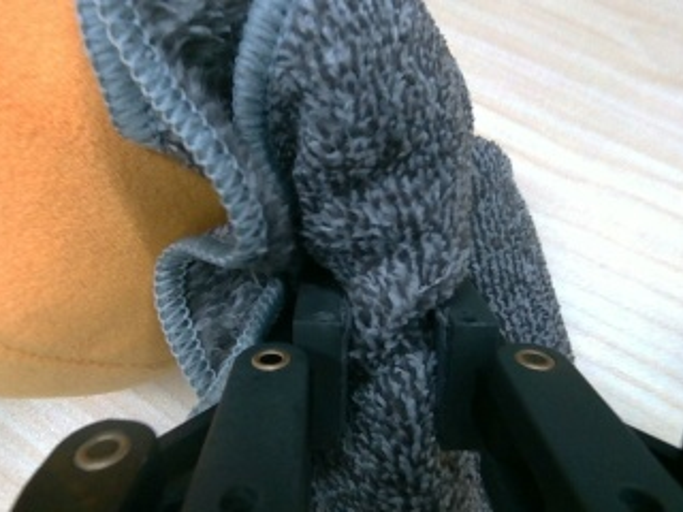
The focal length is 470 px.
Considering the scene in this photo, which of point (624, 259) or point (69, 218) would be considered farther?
point (624, 259)

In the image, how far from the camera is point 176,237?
0.282ft

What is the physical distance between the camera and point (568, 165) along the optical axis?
166mm

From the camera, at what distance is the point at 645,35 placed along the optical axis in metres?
0.188

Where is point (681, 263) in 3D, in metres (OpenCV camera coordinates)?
(0.112, 0.002, 0.153)

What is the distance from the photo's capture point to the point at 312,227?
77 millimetres

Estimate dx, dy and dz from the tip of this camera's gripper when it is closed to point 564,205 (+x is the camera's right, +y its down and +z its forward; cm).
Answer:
(6.9, -2.4, 4.7)

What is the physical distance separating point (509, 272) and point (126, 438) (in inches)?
3.01

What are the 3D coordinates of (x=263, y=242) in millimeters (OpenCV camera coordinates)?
(-13, -2, 78)

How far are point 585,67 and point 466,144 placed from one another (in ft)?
0.439

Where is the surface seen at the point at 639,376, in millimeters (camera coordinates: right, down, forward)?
(89, 36, 140)

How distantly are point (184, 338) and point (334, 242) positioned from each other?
0.123 ft

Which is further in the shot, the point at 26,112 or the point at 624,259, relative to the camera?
the point at 624,259

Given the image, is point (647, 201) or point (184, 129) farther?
point (647, 201)

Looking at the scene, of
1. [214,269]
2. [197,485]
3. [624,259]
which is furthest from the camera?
[624,259]

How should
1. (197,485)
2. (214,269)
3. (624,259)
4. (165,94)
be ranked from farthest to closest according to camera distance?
1. (624,259)
2. (214,269)
3. (165,94)
4. (197,485)

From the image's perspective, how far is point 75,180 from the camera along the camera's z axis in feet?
0.289

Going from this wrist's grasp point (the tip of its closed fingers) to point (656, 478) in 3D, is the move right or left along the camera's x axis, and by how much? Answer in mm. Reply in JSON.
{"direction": "right", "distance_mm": 25}

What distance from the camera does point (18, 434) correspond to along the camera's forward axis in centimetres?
13.2

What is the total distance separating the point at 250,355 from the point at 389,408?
0.081ft

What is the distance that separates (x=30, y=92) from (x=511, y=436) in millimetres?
98

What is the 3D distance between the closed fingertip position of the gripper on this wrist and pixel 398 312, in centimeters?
3.6

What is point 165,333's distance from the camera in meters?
0.091

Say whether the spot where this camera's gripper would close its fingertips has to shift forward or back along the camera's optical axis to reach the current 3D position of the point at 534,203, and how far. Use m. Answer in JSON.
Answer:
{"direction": "forward", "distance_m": 0.048}

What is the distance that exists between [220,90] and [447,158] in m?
0.038

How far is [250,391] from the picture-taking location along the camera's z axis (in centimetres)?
6.3

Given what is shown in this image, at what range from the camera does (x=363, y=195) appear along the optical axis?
74 millimetres
